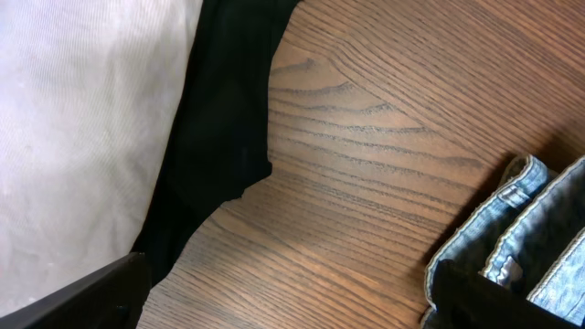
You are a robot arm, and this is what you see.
Q1. Would moving the gripper left take it away from the denim waistband at [539, 228]? (Y/N)
A1. Y

Q2. How must the denim waistband at [539, 228] translate in the camera frame (left/right, up/down, forward/back) to arrive where the beige shorts at [82, 137] is? Roughly is fine.
A2. left 11 inches, then up 2 inches, then back 2 inches

Q3. As the image shows it, is the beige shorts at [82, 137] left or right of the black garment at [219, 137]?
A3. left

Q4. vertically in the picture, does the denim waistband at [539, 228] go down or up to reach the black garment at [219, 137]?
A4. up

